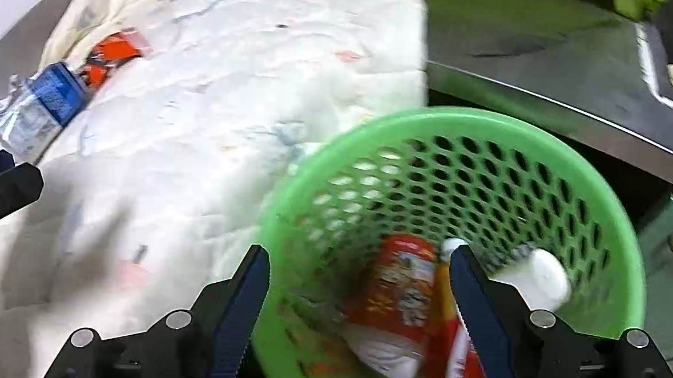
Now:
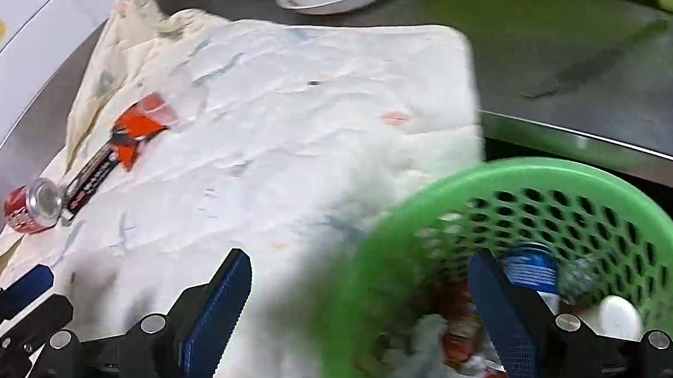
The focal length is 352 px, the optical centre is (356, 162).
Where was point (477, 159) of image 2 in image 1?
[419, 103]
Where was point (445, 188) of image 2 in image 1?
[386, 124]
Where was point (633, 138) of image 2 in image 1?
[570, 100]
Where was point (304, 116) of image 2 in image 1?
[268, 48]
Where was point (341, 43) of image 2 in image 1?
out of view
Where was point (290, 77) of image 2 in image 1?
[261, 20]
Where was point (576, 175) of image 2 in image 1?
[513, 129]
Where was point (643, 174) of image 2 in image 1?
[576, 136]
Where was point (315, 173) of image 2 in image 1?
[270, 91]
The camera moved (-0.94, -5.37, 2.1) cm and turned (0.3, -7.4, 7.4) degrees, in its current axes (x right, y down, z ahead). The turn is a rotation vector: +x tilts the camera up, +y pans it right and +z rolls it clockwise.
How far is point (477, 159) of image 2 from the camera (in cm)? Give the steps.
Match in image 1: (419, 103)
Lens distortion: small
Corrected for the turn = (419, 103) rotated by (-0.3, 7.4, -7.4) degrees = (459, 92)
Parallax in y = 92 - 159 = -67 px
Pixels from centre = 92 - 162 = -70 px
Depth = (focal length * move down - pixels from centre * move ahead) / parallax = (352 * (-5.37) - (-70) * 2.1) / (-67) = (-1890.24 - (-147)) / (-67) = -1743.24 / (-67) = 26.0 cm
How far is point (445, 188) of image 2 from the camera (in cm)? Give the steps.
Match in image 1: (386, 124)
Lens distortion: small
Corrected for the turn = (386, 124) rotated by (-0.3, 7.4, -7.4) degrees = (427, 119)
Parallax in y = 119 - 188 = -69 px
Pixels from centre = 119 - 162 = -43 px
Depth = (focal length * move down - pixels from centre * move ahead) / parallax = (352 * (-5.37) - (-43) * 2.1) / (-69) = (-1890.24 - (-90.3)) / (-69) = -1799.94 / (-69) = 26.1 cm
